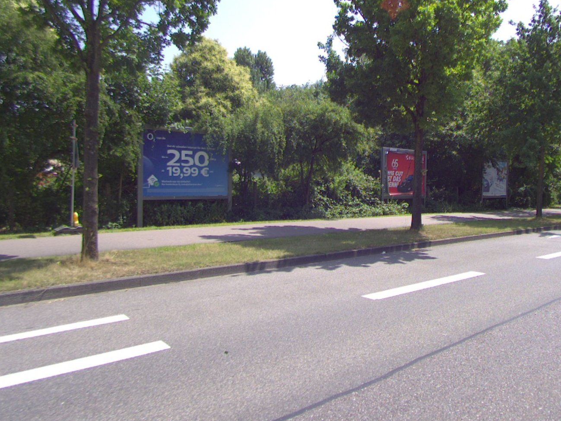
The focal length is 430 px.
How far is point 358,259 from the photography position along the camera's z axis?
922 centimetres

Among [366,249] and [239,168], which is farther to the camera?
[239,168]

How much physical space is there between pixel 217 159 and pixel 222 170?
0.51 metres

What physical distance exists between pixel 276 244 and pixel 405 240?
3.53m

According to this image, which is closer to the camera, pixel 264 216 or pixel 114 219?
pixel 114 219

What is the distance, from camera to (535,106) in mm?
19584

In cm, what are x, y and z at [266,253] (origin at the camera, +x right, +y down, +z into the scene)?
(-28, 86, 904)

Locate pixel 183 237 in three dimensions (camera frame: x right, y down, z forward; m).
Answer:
(-2.53, 0.68, 11.51)

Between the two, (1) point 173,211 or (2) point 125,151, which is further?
(1) point 173,211

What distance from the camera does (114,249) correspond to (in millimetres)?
9427

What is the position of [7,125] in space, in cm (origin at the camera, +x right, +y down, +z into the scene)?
(-757, -227, 1244)

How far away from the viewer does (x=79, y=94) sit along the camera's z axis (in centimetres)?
1355

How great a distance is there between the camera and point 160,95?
1723 centimetres

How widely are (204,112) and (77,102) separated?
5026 mm

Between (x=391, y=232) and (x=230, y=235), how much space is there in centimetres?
499

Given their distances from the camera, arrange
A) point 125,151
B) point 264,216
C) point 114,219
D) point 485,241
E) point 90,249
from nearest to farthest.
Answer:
point 90,249 → point 485,241 → point 125,151 → point 114,219 → point 264,216

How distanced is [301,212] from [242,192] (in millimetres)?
2789

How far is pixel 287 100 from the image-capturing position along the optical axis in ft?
63.3

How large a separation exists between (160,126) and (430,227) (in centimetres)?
1085

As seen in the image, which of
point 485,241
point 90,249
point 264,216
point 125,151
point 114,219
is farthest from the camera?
point 264,216

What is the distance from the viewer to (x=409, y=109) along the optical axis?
14.0 m

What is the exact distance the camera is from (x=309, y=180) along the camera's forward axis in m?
22.5

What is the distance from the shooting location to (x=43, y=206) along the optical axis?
616 inches
